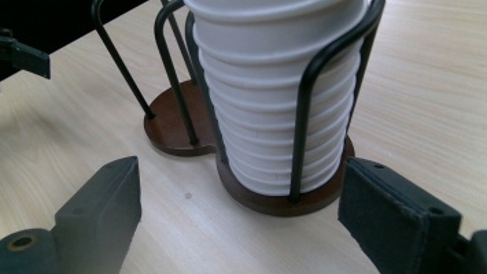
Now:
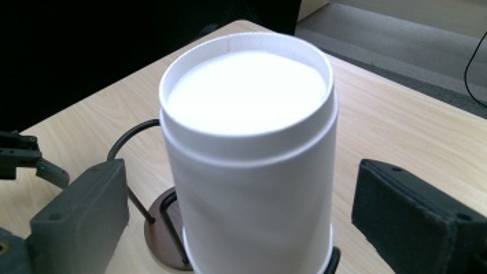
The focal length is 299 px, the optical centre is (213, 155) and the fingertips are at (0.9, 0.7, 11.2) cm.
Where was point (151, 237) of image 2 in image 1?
[153, 129]
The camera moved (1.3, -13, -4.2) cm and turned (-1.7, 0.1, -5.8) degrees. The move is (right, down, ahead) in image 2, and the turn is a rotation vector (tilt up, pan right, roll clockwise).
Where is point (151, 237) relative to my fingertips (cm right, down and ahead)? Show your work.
In image 1: (153, 129)
Lens distortion: small
Corrected for the turn = (153, 129) rotated by (1.7, -0.1, 5.8) degrees = (156, 114)
Parallax in y = 114 − 237 = -123 px
Pixels from centre = 114 − 155 = -41 px
Depth = (focal length × move down − pixels from centre × move ahead) ÷ parallax = (299 × (-13) − (-41) × (-4.2)) ÷ (-123) = (-3887 − 172.2) ÷ (-123) = -4059.2 ÷ (-123) = 33.0 cm
Right of the camera = (x − centre x) × depth ÷ focal length = (151 − 213) × 33.0 ÷ 299 = -6.8 cm
Down from the camera = (y − centre y) × depth ÷ focal length = (237 − 155) × 33.0 ÷ 299 = 9.1 cm
Offset = (right, down, depth) − fingertips = (-6.8, 9.1, 33.0) − (0.9, 0.7, 11.2) = (-7.7, 8.4, 21.8) cm
Between the fingers? no
